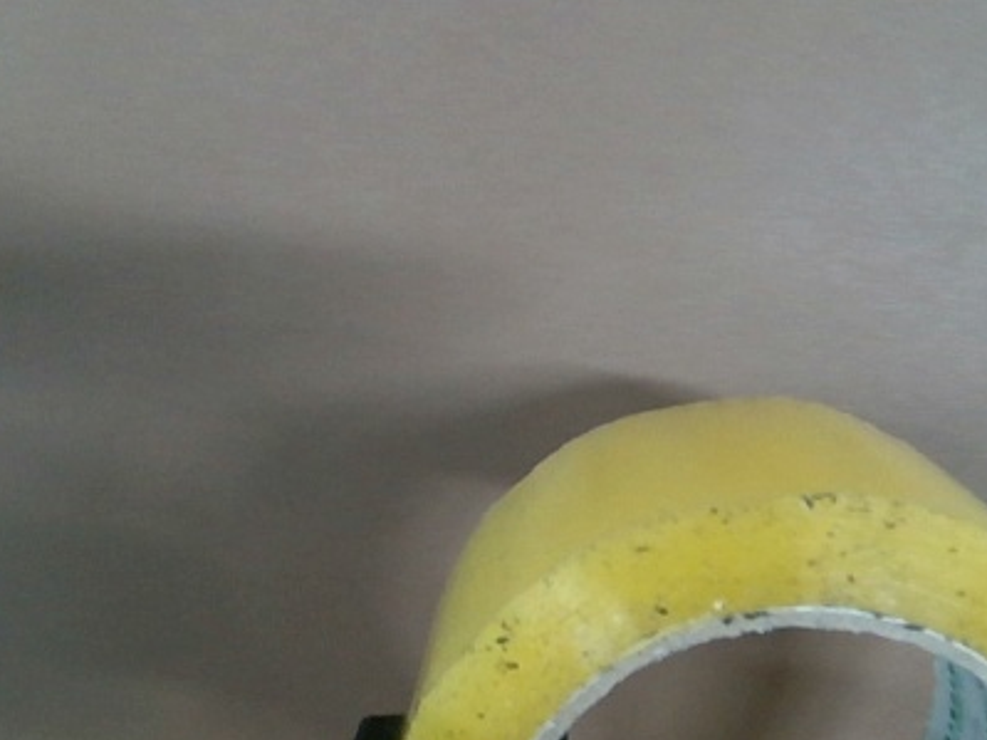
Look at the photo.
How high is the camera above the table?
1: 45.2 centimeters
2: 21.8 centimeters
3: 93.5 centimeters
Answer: 2
